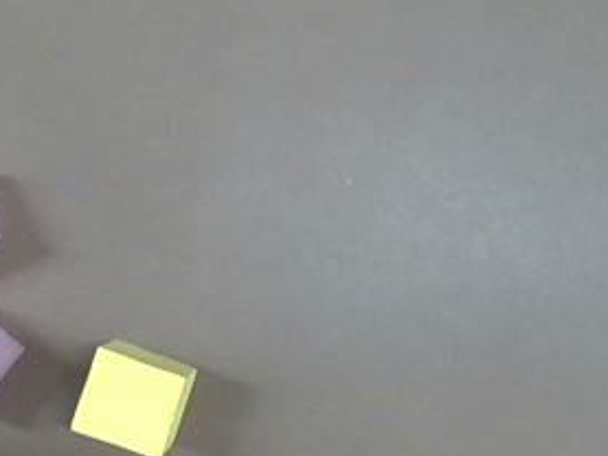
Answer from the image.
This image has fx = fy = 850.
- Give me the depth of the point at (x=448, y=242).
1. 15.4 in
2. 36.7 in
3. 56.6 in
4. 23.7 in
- 4. 23.7 in
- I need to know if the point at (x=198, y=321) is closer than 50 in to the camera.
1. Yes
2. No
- 1. Yes
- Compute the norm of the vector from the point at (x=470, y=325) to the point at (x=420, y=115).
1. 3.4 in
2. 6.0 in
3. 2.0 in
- 2. 6.0 in
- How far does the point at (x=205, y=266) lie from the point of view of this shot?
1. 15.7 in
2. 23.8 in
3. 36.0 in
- 2. 23.8 in
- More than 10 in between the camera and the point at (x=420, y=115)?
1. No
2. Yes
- 2. Yes
